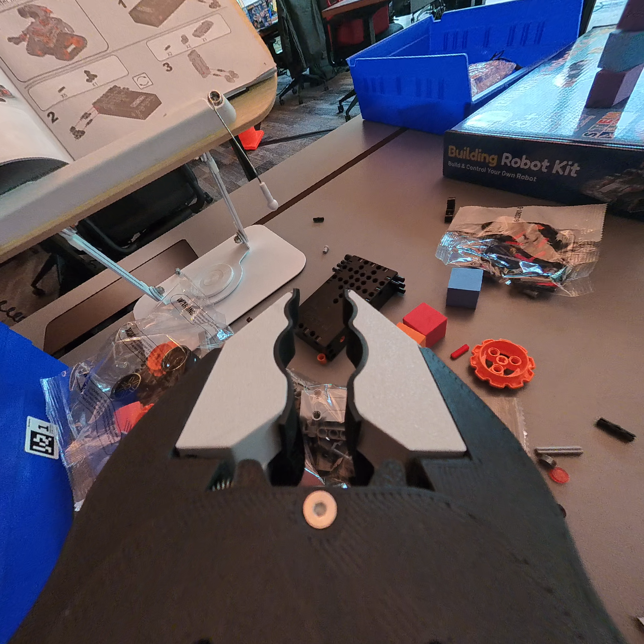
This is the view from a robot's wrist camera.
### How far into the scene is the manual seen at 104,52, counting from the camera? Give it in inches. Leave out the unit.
8.4

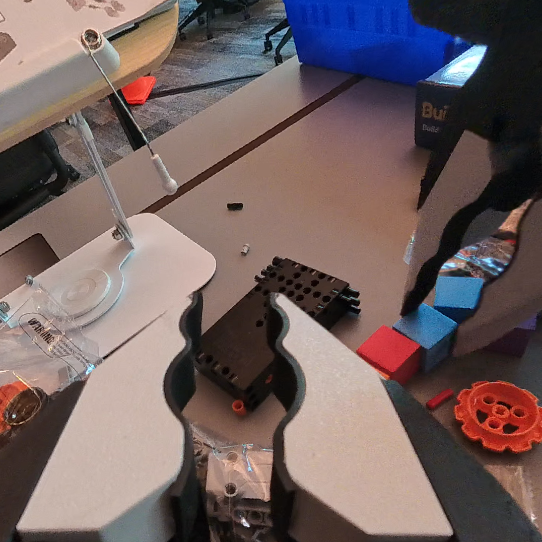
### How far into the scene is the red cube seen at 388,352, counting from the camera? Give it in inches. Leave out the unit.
9.0

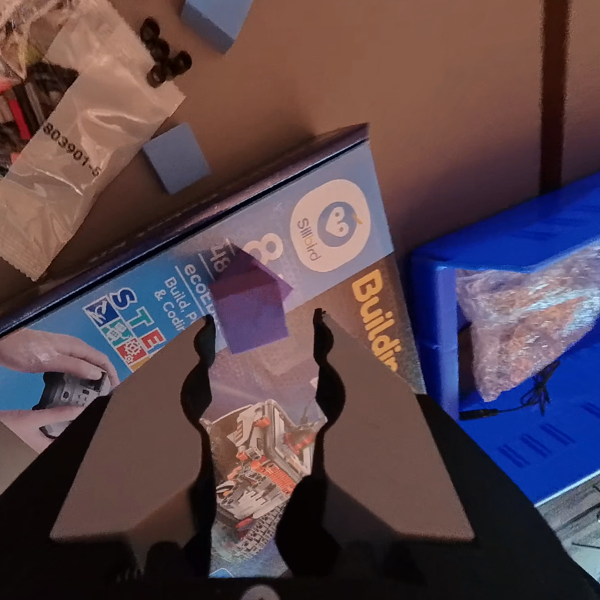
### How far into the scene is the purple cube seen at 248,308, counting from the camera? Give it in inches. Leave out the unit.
5.7

